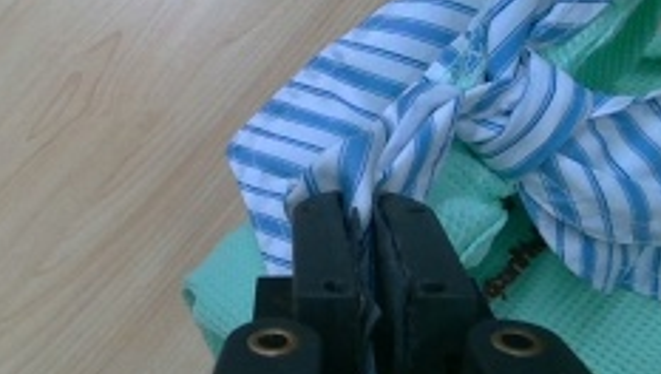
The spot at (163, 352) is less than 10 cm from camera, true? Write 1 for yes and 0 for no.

0

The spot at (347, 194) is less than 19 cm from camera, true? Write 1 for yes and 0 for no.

1

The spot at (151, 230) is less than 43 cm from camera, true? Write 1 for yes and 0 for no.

1

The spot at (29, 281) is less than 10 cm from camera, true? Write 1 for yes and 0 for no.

0

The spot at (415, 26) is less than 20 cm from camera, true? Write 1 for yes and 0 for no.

1

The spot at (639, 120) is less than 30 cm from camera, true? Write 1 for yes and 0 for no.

1

